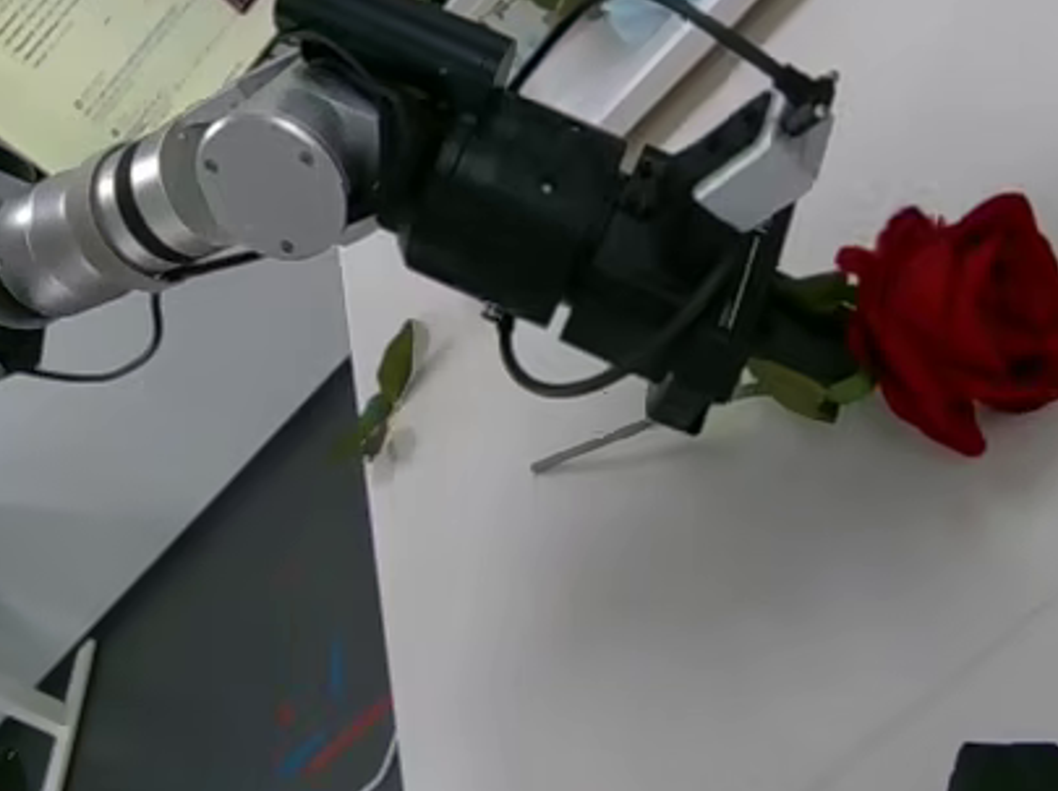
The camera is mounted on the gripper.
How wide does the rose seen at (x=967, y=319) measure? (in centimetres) 7.8 centimetres
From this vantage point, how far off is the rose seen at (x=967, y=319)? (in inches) 14.0 inches
